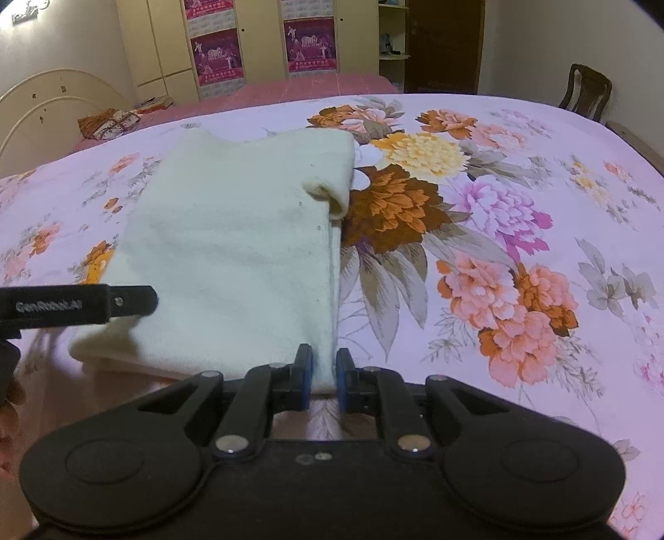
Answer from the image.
Prompt: camera to the point at (x=444, y=140) distance pls
Response: 344 mm

Prompt: what is distance of the bed seen at (x=540, y=174) to the camera
Response: 287 mm

Prompt: what depth is the cream garment seen at (x=233, y=249) at
Response: 187 mm

